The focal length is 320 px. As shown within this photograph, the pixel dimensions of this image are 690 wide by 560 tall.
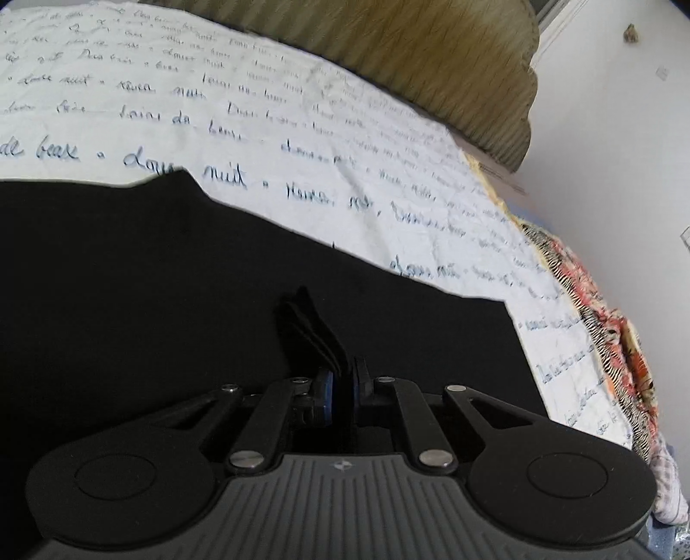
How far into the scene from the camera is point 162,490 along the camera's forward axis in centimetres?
4.5

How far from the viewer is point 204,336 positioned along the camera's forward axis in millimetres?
131

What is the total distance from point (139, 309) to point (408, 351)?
0.473 ft

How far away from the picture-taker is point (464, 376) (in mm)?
195

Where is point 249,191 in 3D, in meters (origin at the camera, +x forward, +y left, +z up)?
(0.211, 0.064, 0.066)

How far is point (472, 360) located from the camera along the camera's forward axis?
0.686ft

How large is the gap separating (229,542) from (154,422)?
4.6 cm

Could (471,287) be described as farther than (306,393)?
Yes

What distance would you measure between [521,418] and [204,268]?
5.68 inches

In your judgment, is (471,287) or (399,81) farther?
(399,81)

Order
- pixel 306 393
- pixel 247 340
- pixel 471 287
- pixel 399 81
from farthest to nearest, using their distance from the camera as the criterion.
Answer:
pixel 399 81 → pixel 471 287 → pixel 247 340 → pixel 306 393

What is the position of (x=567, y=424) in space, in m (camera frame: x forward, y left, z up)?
(0.276, -0.256, -0.156)

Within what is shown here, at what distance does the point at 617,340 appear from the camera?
0.749 m

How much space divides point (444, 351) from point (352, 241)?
0.343 ft

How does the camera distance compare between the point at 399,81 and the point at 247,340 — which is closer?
the point at 247,340

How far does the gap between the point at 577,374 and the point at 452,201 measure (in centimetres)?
32.1

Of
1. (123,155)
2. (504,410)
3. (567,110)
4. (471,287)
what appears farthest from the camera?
(567,110)

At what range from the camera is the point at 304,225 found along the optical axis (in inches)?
8.71

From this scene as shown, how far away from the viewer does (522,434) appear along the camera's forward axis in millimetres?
63

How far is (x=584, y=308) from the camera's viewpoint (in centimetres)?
72.0

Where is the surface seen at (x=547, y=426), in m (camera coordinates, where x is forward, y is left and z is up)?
(0.063, -0.051, -0.035)

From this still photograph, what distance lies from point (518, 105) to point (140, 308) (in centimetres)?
183.0

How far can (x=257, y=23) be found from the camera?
696 millimetres
